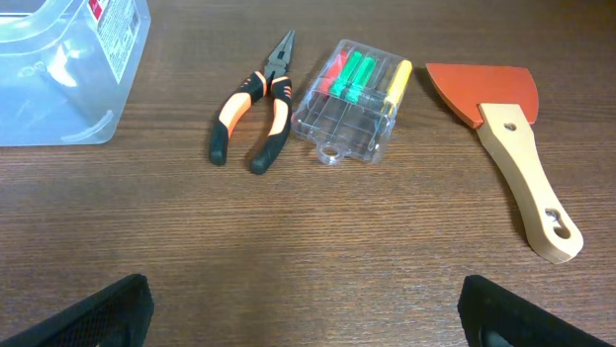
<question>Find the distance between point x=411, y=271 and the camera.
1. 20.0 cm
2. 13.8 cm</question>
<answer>1.</answer>
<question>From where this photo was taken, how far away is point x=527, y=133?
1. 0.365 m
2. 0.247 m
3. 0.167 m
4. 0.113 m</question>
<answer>2.</answer>
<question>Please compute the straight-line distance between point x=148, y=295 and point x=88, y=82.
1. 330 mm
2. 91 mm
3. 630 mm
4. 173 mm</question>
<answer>4.</answer>
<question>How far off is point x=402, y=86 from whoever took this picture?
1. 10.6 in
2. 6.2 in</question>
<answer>1.</answer>
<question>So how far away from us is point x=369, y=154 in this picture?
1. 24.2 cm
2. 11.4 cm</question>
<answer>1.</answer>
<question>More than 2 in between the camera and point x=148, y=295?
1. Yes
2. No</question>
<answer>1.</answer>
